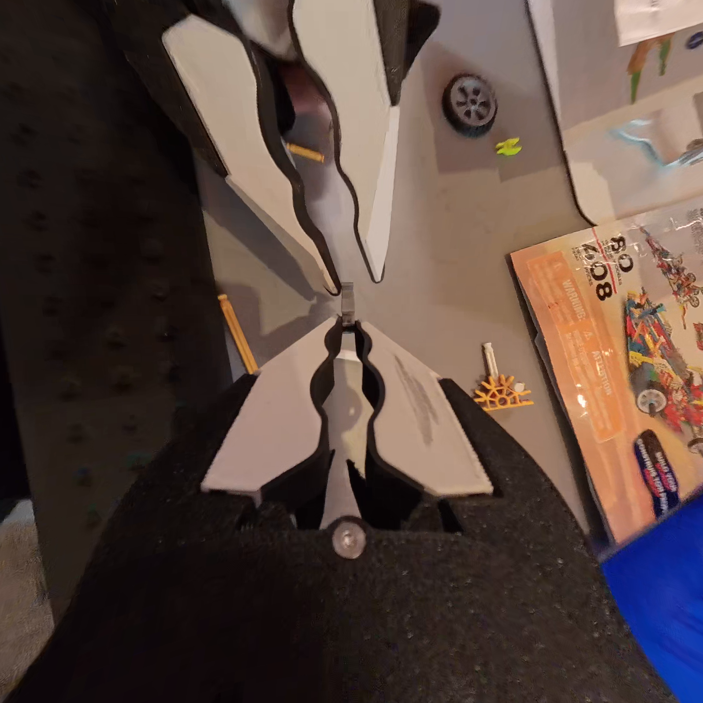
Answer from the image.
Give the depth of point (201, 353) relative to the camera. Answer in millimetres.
~166 mm
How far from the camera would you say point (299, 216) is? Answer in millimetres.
~122 mm
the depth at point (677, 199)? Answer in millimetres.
~275 mm
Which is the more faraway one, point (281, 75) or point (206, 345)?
point (206, 345)
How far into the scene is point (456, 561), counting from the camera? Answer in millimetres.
~49 mm
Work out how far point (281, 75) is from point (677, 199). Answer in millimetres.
~365 mm
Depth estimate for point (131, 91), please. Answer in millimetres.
~161 mm
